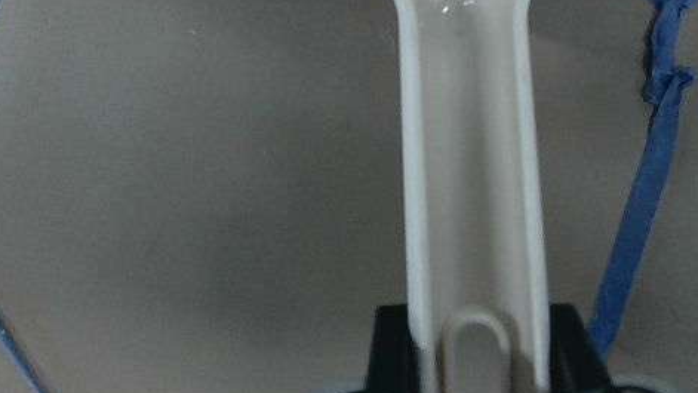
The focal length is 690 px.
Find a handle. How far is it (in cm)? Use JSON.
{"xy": [479, 307], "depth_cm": 14.7}
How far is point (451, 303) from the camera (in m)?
0.148
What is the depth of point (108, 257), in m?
0.235
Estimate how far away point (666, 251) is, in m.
0.231
